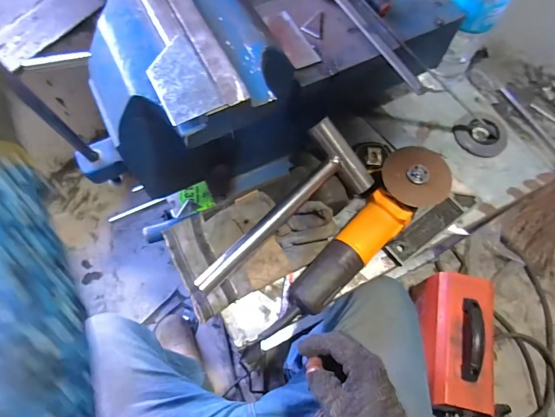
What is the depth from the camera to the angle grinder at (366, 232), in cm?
51.2
